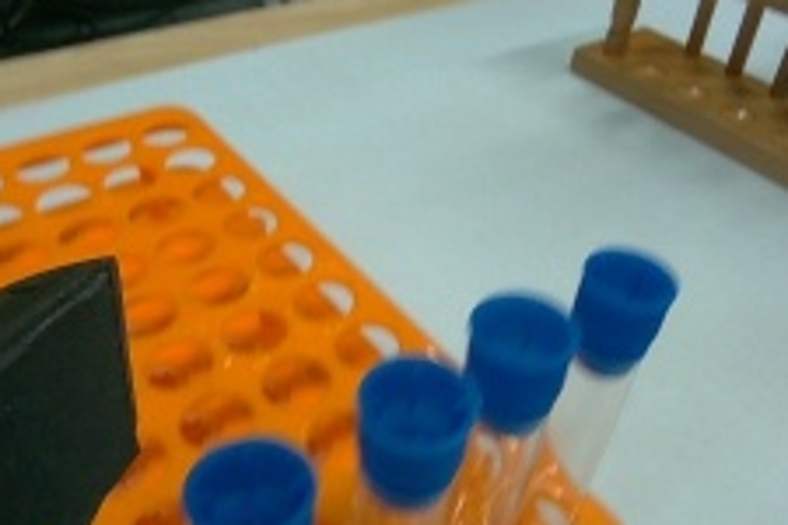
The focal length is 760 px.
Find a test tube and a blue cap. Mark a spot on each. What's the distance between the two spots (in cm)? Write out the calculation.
Test tube: pixel (418, 400), depth ≈ 10.5 cm
Blue cap: pixel (253, 484), depth ≈ 9.7 cm
Offset in the image plane ≈ 2.3 cm
Depth offset = 10.5 - 9.7 = 0.8 cm
Distance = sqrt(offset in the image plane^2 + depth offset^2) = sqrt(2.3^2 + 0.8^2) = 2.4 cm
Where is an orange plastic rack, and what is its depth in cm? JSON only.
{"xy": [264, 323], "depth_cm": 21.8}
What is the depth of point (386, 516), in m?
0.111
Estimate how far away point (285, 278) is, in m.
0.229
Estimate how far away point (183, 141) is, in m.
0.286
